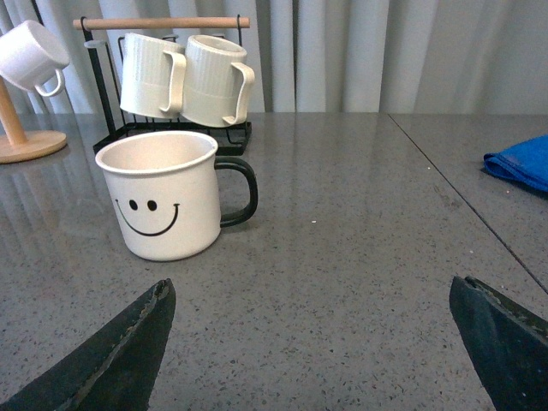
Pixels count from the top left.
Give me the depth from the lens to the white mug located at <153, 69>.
Roughly 0.432 m.
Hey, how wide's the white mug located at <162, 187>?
Roughly 0.111 m.
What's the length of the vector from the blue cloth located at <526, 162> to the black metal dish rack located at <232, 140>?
Roughly 0.395 m.
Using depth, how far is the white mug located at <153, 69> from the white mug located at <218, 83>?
Roughly 0.087 m.
